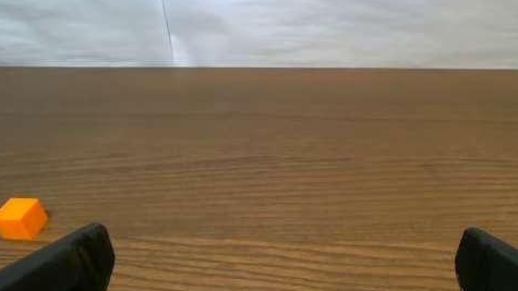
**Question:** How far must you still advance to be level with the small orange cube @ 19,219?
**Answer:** 15.8 centimetres

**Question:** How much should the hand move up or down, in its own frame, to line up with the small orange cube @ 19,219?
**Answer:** 13.4 centimetres down

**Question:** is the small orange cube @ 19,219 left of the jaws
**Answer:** Yes

